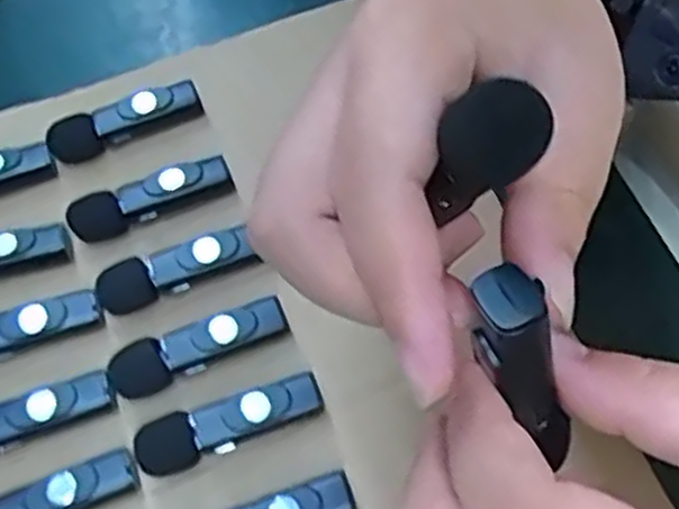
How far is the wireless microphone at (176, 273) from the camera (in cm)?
32.3
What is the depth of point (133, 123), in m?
0.356
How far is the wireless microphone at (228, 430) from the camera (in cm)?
29.7
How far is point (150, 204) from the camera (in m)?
0.336
